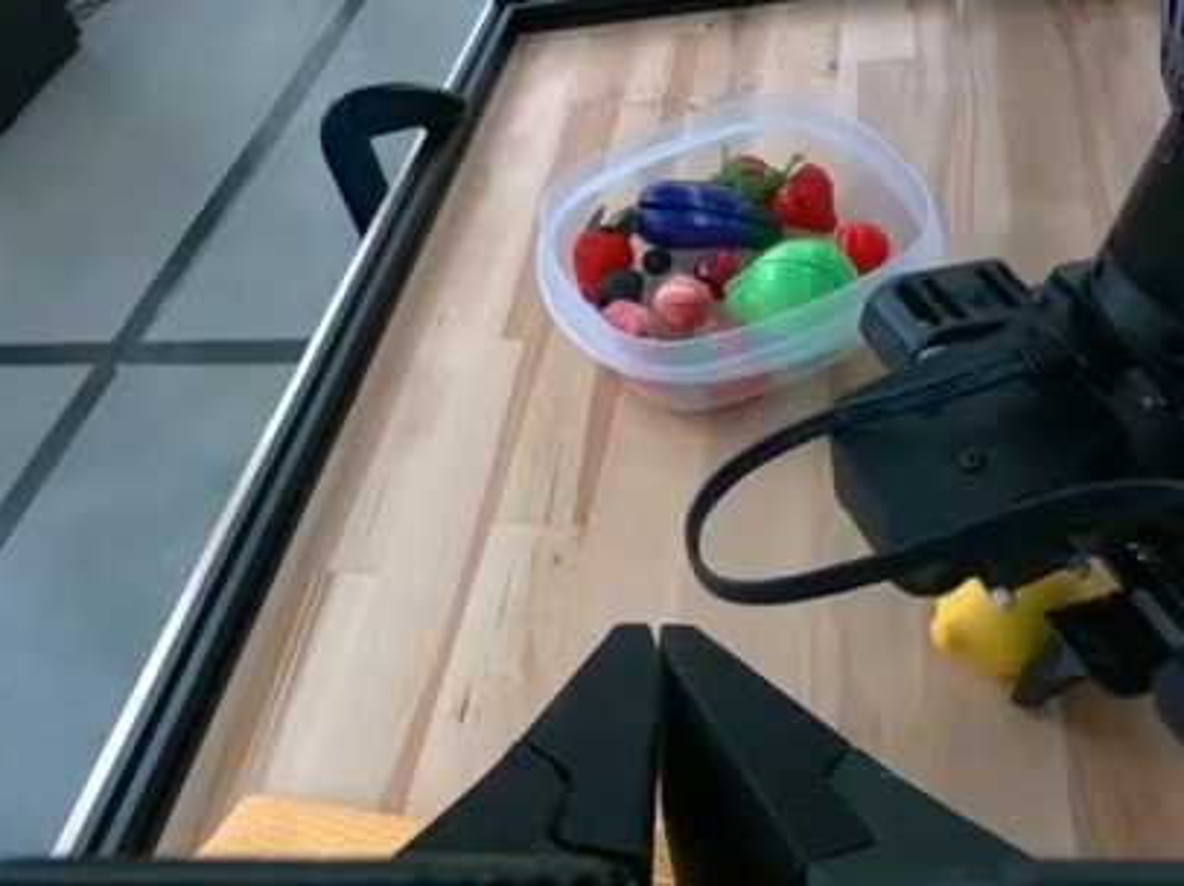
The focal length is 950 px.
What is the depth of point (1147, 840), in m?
0.285
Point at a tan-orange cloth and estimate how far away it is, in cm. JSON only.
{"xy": [275, 826], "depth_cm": 33.7}
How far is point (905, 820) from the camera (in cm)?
6.3
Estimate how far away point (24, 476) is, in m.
1.894
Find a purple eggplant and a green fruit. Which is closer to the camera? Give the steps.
Purple eggplant: at (698, 214), depth ≈ 46.1 cm
Green fruit: at (800, 269), depth ≈ 40.6 cm
Comparison: 40.6 < 46.1
Closer: green fruit
